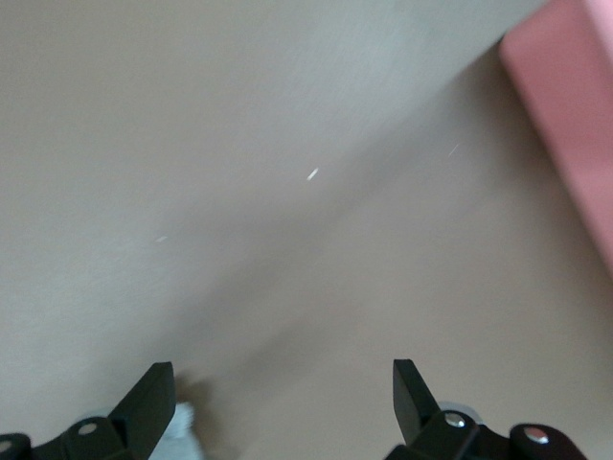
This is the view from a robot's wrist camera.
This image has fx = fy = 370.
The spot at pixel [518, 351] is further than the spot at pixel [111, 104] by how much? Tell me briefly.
The spot at pixel [518, 351] is 0.05 m farther back.
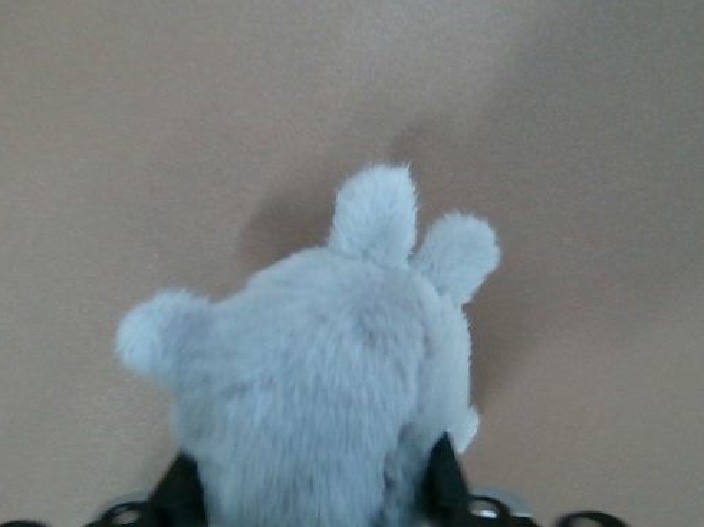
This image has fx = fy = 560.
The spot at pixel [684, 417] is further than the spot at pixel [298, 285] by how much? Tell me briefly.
The spot at pixel [684, 417] is 0.05 m farther back.
